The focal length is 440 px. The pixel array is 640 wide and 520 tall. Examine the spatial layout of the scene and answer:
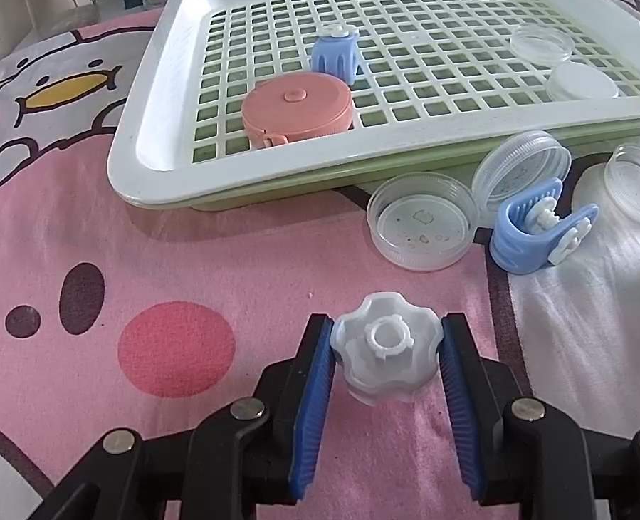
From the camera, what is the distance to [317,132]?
0.173 metres

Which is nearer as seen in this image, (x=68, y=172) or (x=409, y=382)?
(x=409, y=382)

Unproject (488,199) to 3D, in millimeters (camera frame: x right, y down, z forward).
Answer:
(62, -22, 151)

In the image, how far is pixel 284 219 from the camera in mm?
175

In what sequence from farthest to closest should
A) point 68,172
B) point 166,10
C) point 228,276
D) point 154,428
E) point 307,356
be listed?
point 166,10 > point 68,172 > point 228,276 > point 154,428 > point 307,356

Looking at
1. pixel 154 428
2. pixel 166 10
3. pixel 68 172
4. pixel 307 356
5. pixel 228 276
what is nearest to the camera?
pixel 307 356

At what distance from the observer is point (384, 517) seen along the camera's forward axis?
0.108 meters

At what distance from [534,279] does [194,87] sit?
199 millimetres

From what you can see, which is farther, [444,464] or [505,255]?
[505,255]

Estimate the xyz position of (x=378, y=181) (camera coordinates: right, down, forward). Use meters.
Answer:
(0.024, -0.033, 0.182)

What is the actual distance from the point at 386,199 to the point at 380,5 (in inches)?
7.60

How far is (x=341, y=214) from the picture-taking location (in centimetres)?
17.5

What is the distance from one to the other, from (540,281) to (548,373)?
36mm

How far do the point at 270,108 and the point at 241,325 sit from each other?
9.4cm

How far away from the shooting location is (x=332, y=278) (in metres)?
0.158

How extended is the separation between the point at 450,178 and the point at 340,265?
0.178 feet

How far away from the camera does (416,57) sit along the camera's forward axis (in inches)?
8.89

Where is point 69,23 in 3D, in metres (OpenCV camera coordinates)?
(-0.269, -0.228, 0.350)

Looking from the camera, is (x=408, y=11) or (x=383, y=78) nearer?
(x=383, y=78)

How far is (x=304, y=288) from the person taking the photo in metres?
0.156

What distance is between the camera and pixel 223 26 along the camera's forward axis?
280mm

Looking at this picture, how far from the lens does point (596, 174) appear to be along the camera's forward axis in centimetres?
16.9

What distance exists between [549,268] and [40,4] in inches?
18.73
